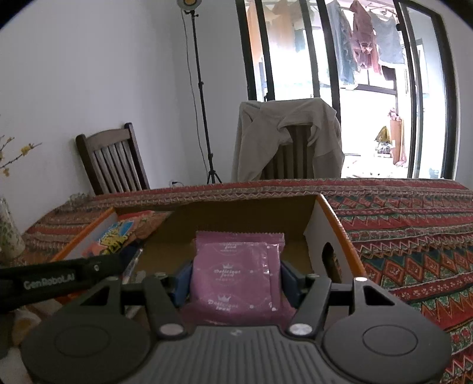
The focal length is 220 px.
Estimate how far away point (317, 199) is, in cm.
28.1
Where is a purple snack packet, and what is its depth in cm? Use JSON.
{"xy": [236, 272], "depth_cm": 12.1}
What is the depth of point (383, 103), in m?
2.713
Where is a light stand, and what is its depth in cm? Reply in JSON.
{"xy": [201, 89], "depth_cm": 139.4}
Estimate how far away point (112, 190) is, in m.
0.860
